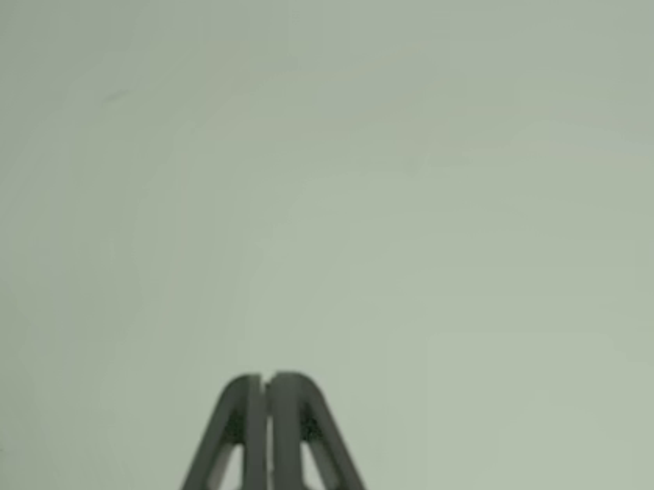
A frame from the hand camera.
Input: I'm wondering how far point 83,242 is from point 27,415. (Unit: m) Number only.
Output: 0.218
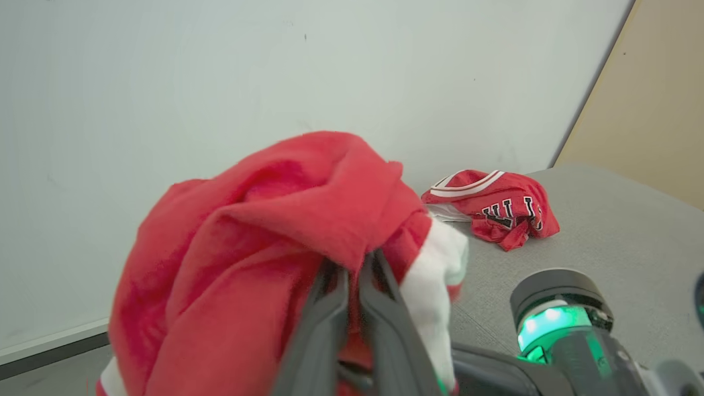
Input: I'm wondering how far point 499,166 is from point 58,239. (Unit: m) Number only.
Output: 1.366
